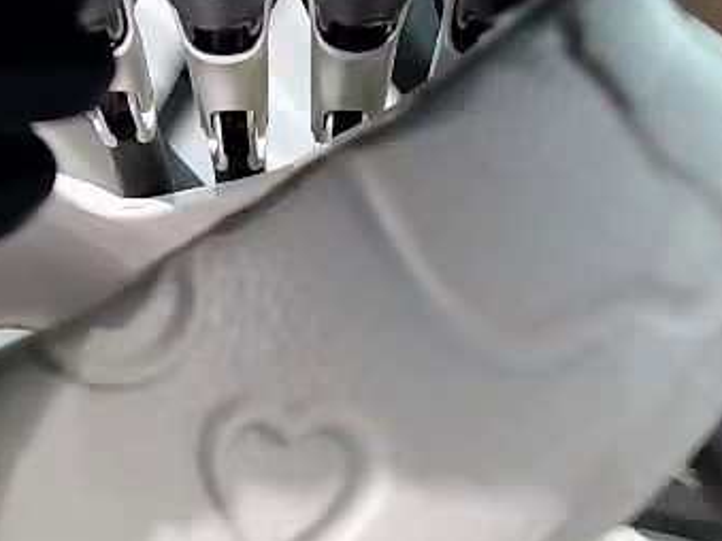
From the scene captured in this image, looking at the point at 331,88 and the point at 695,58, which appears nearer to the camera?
the point at 695,58

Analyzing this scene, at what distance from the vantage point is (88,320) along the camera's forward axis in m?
0.07

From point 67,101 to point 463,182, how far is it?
0.04 m

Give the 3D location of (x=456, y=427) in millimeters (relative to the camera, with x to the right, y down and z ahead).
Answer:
(9, 15, 66)

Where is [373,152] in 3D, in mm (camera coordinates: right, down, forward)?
(1, -12, 68)

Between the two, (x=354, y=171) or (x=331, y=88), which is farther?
(x=331, y=88)

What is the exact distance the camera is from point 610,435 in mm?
67

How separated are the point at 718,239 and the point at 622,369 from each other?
0.01m

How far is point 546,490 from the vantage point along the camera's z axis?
6.7 cm

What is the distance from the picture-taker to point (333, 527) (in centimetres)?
6.6

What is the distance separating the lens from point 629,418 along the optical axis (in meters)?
0.07

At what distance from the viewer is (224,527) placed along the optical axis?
0.07 meters

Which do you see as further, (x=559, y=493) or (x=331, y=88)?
(x=331, y=88)

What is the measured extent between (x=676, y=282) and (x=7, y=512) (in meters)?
0.07

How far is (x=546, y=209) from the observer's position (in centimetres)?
6.7

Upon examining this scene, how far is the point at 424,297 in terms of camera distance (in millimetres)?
66

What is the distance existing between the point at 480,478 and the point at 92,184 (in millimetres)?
121

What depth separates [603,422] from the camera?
67 mm

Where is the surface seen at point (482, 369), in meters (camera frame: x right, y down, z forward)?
(0.012, 0.010, 0.066)
